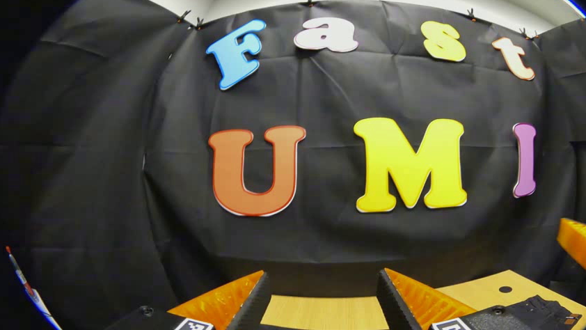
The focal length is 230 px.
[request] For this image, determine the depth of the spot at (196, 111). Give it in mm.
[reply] About 676mm.
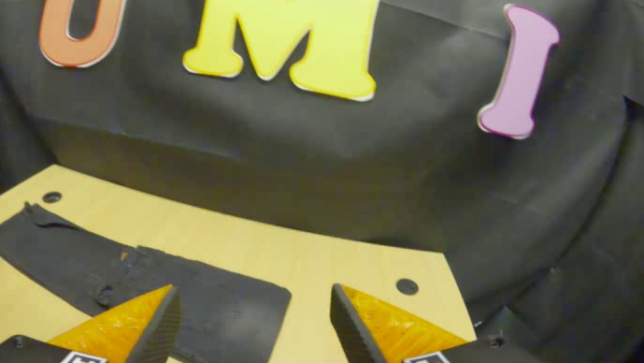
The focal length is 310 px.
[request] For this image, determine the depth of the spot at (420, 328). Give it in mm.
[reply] About 106mm.
